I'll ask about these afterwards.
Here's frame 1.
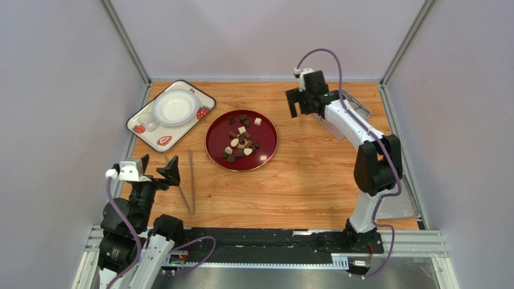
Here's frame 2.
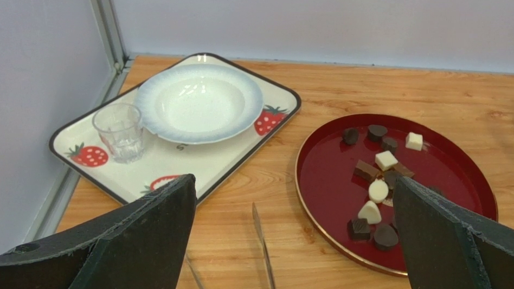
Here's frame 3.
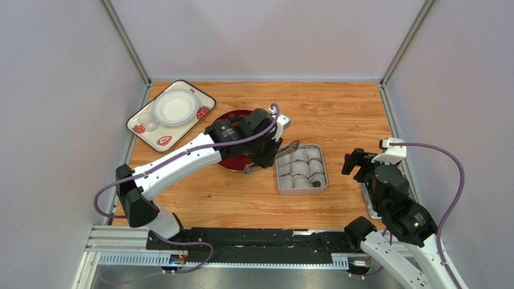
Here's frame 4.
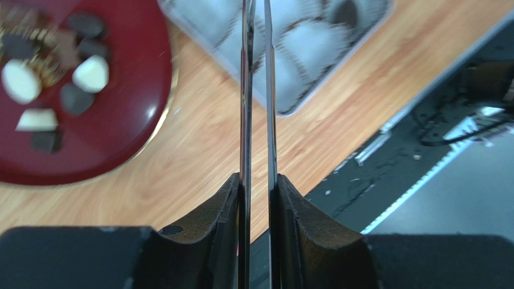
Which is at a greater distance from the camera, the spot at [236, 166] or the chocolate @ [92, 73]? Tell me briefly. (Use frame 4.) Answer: Probably the spot at [236, 166].
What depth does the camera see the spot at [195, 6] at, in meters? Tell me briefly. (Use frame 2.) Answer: About 0.720 m from the camera.
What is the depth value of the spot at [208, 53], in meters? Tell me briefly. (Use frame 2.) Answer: Roughly 0.751 m from the viewpoint.
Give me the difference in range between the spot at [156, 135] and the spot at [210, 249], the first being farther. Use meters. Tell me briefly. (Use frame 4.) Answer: Around 0.272 m, I think.
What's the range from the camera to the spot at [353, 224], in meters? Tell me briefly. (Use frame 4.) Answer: About 0.412 m.
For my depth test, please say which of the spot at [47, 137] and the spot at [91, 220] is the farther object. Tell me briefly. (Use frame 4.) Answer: Probably the spot at [91, 220].
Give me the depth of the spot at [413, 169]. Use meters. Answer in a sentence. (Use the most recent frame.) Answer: It's roughly 0.404 m from the lens.
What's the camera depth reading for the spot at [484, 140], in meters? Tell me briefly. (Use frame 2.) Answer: About 0.610 m from the camera.
